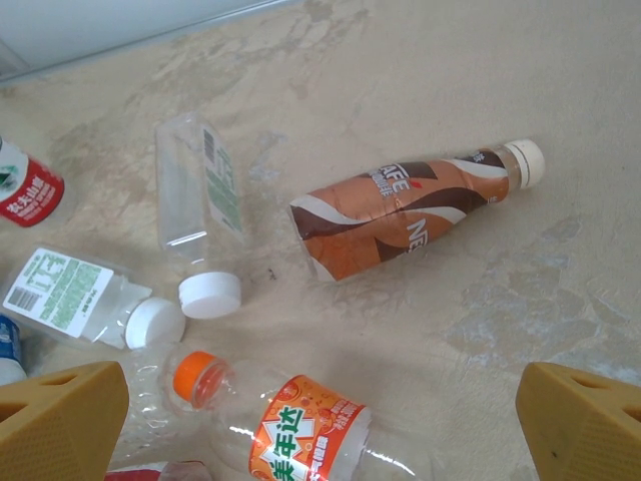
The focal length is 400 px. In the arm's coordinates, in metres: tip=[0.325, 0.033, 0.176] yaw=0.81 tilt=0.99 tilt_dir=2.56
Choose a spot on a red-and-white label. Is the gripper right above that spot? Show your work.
Red-and-white label: pixel (32, 189)
Spot straight below the gripper: (395, 422)
Error right in the image ≈ -0.299 m
Error up in the image ≈ 0.189 m
Image right, in the arm's axes = (cos(yaw), sin(yaw)) = (cos(0.81), sin(0.81)) = (0.689, 0.724)
Image up, in the arm's axes = (-sin(yaw), cos(yaw)) = (-0.724, 0.689)
Move = error right * image right + error up * image up = -0.299 * (0.689, 0.724) + 0.189 * (-0.724, 0.689) = (-0.343, -0.086) m
Goal = tip + move = (0.325, 0.033) + (-0.343, -0.086) = (-0.018, -0.053) m
Distance to move = sqrt((-0.343)^2 + (-0.086)^2) = 0.354 m
Lined up (within 0.02 m)? 0.354 >= 0.02, so no
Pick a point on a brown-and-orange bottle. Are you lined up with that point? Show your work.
Brown-and-orange bottle: pixel (357, 222)
Spot straight below the gripper: (395, 422)
Error right in the image ≈ -0.007 m
Error up in the image ≈ 0.103 m
Image right, in the arm's axes = (cos(yaw), sin(yaw)) = (cos(0.81), sin(0.81)) = (0.689, 0.724)
Image up, in the arm's axes = (-sin(yaw), cos(yaw)) = (-0.724, 0.689)
Move = error right * image right + error up * image up = -0.007 * (0.689, 0.724) + 0.103 * (-0.724, 0.689) = (-0.079, 0.066) m
Goal = tip + move = (0.325, 0.033) + (-0.079, 0.066) = (0.246, 0.099) m
Distance to move = sqrt((-0.079)^2 + 0.066^2) = 0.103 m
Lined up (within 0.02 m)? 0.103 >= 0.02, so no
